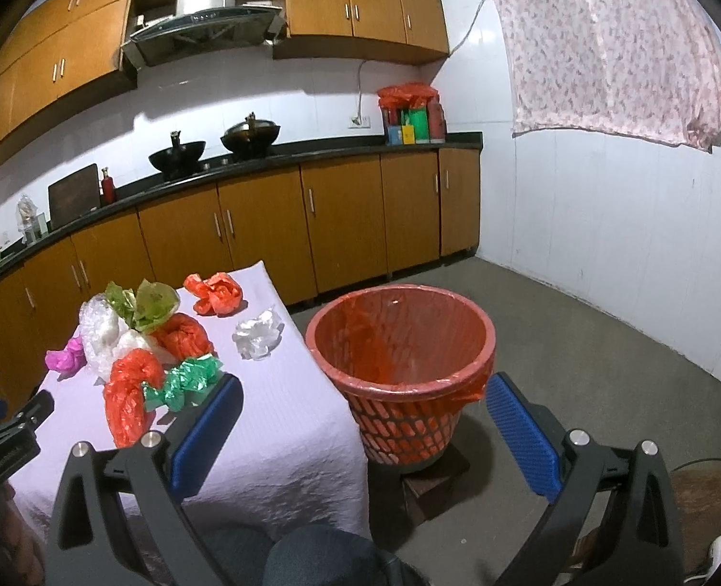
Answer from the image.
By how much does the camera's distance to the surface at column 221, row 112 exceed its distance to the surface at column 455, row 323 in cm? Roughly is fine.
88

Need the farther of the surface at column 410, row 193 and the surface at column 189, row 374 from the camera.
surface at column 410, row 193

distance from camera to the surface at column 253, row 261 in cm? Roughly is fine.
128

For this image, determine the depth of the surface at column 411, row 329. Give it in cm. Roughly is fine.
56

Let me know the depth of the surface at column 266, row 112. Give it in cm. Roughly is fine.
149

If you stretched a string from the surface at column 410, row 193 straight to the surface at column 189, row 374, how long would it be in cm? Roughly is fine.
144

